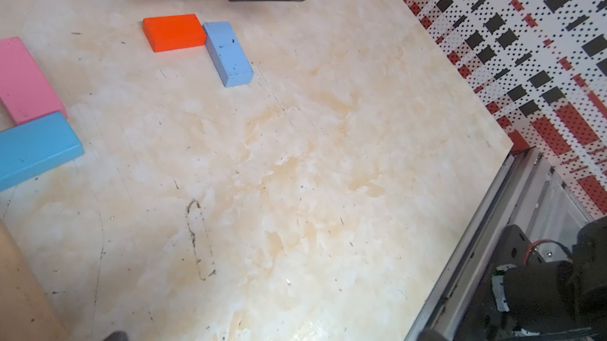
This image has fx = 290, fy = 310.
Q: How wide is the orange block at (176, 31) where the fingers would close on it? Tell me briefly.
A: Edge to edge, the orange block at (176, 31) spans 28 mm.
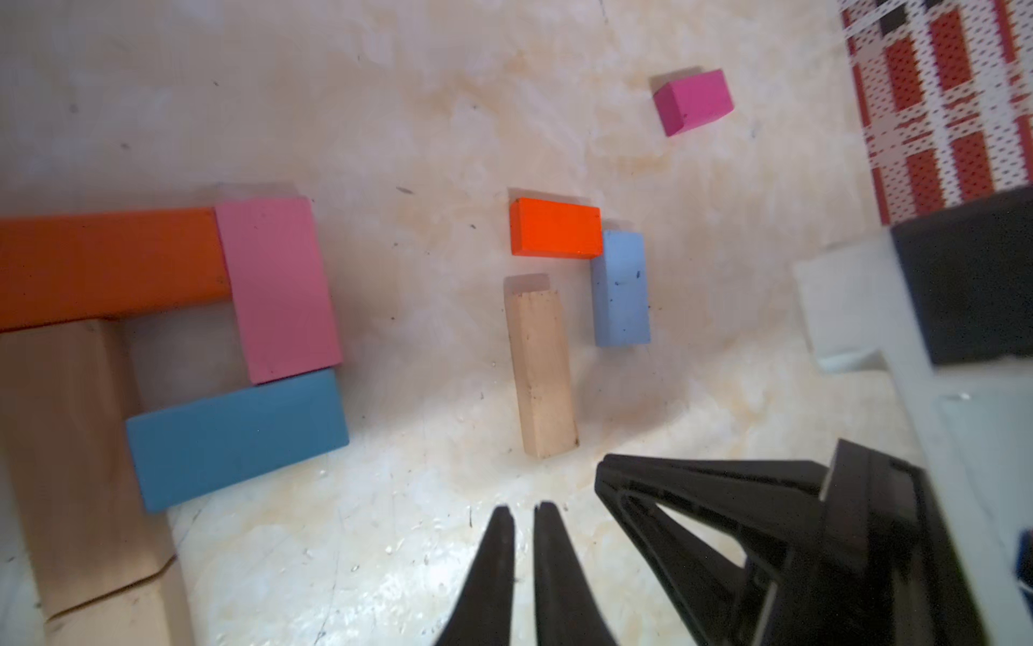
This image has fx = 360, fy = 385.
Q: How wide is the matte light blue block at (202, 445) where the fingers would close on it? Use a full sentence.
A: Edge to edge, the matte light blue block at (202, 445) spans 27 mm.
